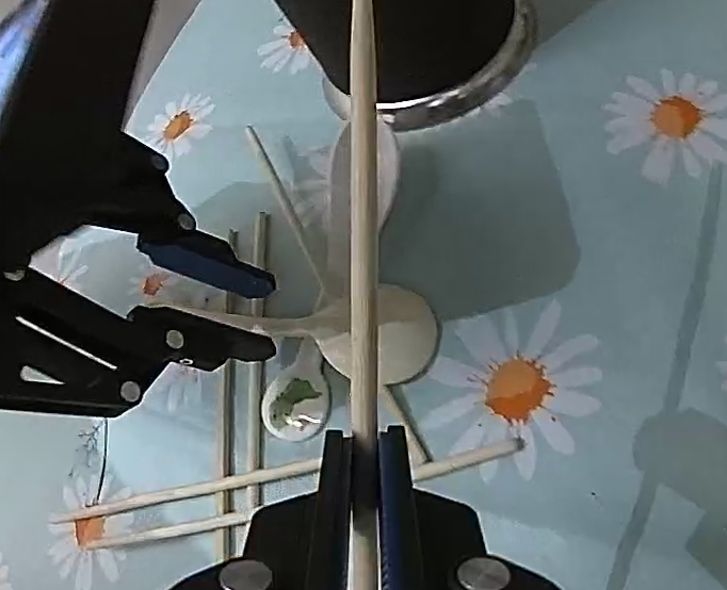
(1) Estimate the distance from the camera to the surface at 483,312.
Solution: 249 mm.
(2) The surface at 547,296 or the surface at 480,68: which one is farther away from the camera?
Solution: The surface at 480,68.
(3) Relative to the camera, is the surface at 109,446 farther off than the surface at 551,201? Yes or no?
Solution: Yes.
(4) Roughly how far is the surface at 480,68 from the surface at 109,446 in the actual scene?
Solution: 257 mm.
